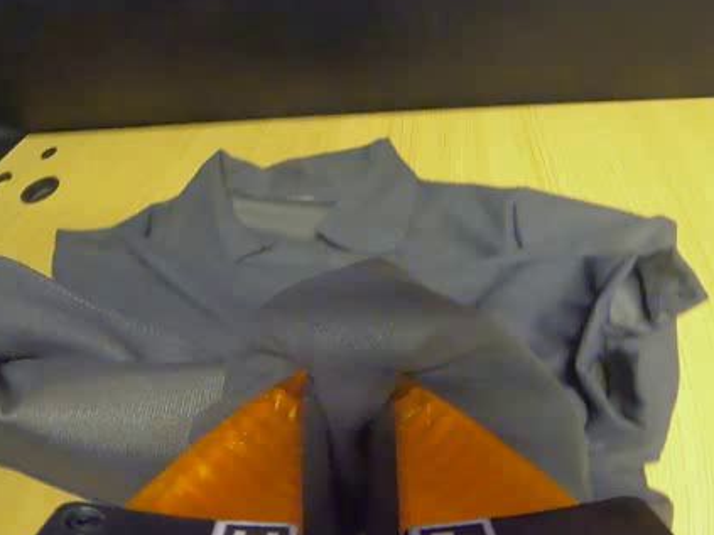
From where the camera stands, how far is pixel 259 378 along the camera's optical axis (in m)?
0.148

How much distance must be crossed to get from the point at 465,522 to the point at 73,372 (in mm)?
122

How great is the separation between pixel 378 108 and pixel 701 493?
19.83 inches

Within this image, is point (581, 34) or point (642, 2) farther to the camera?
point (581, 34)

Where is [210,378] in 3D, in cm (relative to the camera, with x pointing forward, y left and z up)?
(14.9, 4.1, -3.8)

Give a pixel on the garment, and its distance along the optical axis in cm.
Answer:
(341, 286), 16.2 cm

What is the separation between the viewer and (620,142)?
18.92 inches

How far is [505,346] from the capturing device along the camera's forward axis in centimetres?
15.0

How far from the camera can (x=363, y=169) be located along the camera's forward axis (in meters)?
0.489

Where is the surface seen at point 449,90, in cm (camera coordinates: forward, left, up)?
(52.5, -9.8, 20.4)

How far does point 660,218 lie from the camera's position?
0.387m

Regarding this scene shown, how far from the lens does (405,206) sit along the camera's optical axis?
1.468 ft

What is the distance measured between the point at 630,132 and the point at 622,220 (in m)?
0.167

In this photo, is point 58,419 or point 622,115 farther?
point 622,115

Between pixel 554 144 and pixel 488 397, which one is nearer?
pixel 488 397

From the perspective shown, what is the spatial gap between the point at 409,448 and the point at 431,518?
0.026 m

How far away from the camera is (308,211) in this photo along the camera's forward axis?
18.08 inches

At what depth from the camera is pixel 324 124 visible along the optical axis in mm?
575
